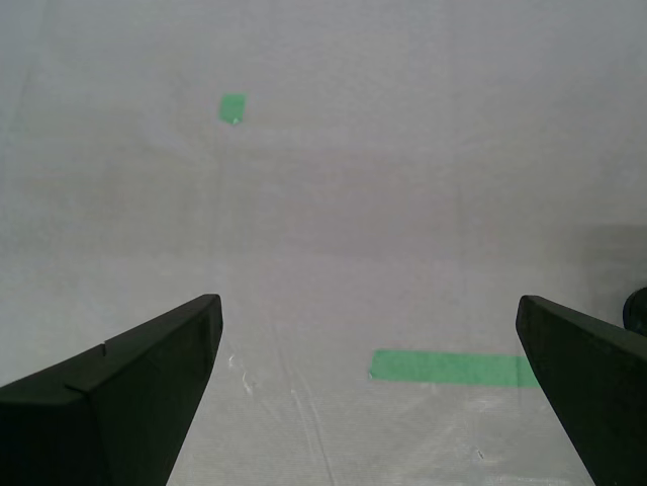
The distance from the camera to the point at (86, 128) is 31 centimeters.
The point at (583, 81) has a depth from the camera of 32 centimeters.
In camera coordinates, the point at (260, 366) has a depth of 26 centimeters.
Between the point at (544, 18) and the point at (115, 437), the object deeper in the scene is the point at (544, 18).
From the point at (290, 324) to the point at (260, 366) it is 3 centimeters.
In camera coordinates, the point at (441, 200) has a depth of 29 centimeters.
